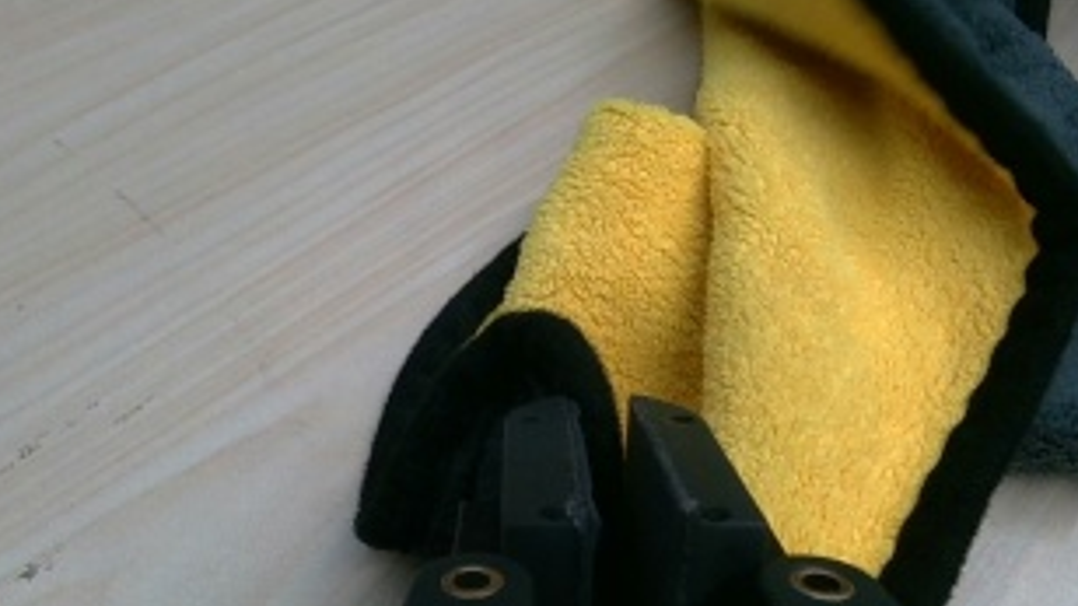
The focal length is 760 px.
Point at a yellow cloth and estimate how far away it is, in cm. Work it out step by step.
Pixel: (782, 246)
Edge pixels: (609, 105), (972, 391)
Apparent span = √((972 − 609)² + (391 − 105)²) = 462 px
Real span ≈ 9.2 cm
Distance from the camera = focal length × real span ÷ apparent span = 760 × 9.2 ÷ 462 = 15.1 cm
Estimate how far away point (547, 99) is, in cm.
21.6
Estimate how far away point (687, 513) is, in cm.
7.5
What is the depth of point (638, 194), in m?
0.154
